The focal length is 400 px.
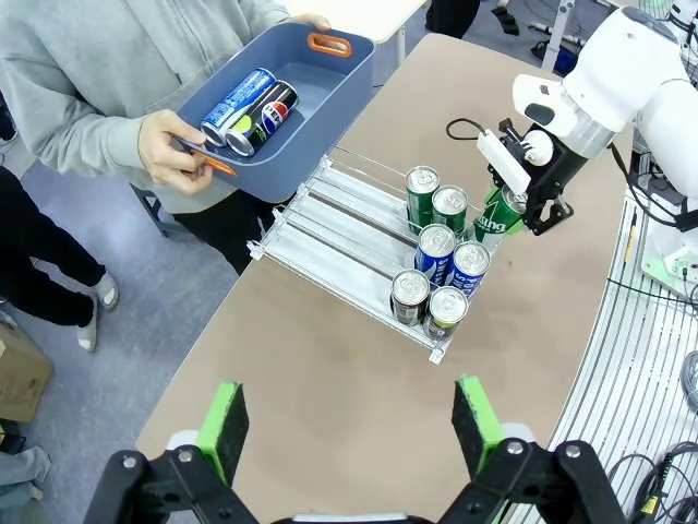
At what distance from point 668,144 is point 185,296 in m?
1.752

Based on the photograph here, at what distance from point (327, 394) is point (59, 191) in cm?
247.4

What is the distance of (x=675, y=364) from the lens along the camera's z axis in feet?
2.112

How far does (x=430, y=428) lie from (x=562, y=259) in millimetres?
377

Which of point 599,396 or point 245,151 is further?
point 599,396

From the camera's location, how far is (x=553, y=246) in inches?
25.66

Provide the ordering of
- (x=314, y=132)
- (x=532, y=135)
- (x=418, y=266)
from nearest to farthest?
(x=532, y=135)
(x=314, y=132)
(x=418, y=266)

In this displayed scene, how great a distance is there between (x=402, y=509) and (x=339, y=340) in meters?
0.289

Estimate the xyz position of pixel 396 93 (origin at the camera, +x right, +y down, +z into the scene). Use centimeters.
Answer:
(10.6, -39.5, 83.5)

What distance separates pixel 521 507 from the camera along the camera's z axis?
1.950 feet

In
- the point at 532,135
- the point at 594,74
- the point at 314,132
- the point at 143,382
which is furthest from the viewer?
the point at 143,382

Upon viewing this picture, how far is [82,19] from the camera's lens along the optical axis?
37.8cm

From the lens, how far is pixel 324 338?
2.067ft

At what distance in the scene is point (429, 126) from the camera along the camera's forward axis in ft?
2.570

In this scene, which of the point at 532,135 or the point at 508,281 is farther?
the point at 508,281

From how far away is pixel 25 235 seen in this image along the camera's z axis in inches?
40.27

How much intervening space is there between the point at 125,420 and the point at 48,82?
1.499 m

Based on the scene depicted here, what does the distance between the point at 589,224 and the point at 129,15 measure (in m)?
0.862

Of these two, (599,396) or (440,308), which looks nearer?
(440,308)

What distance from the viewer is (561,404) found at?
54.4cm

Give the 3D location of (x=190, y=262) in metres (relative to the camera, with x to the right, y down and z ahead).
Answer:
(-0.745, -0.018, 1.732)

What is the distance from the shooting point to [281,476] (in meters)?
0.548

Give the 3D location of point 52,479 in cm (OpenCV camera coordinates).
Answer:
(-146.4, 105.0, 131.8)
